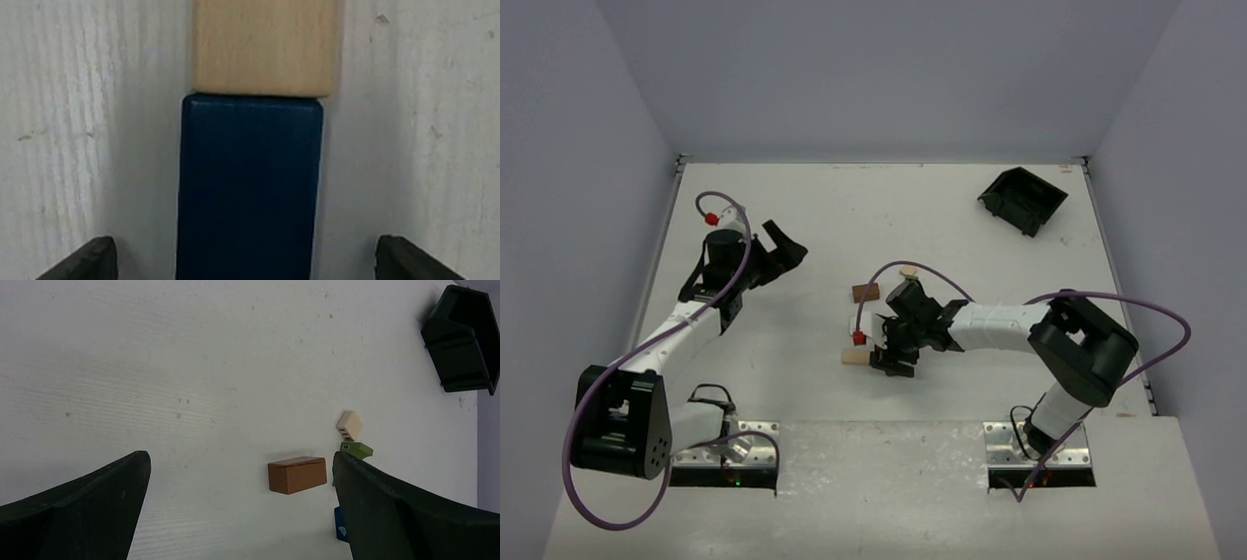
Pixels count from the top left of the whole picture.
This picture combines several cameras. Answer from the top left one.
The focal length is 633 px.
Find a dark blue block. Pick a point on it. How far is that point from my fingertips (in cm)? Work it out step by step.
Where the fingertips would meet: pixel (251, 236), depth ≈ 14.9 cm
Dark blue block: pixel (248, 230), depth ≈ 13.7 cm
Ahead = object depth - fingertip depth = 13.7 - 14.9 = -1.2 cm
Right of the fingertips ≈ 0.0 cm
Down from the fingertips ≈ -0.3 cm
Distance = sqrt(ahead^2 + right^2 + down^2) = sqrt((-1.2)^2 + 0.0^2 + (-0.3)^2) = 1.2 cm
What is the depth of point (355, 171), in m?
0.148
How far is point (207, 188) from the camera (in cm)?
13.5
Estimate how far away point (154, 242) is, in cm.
15.0
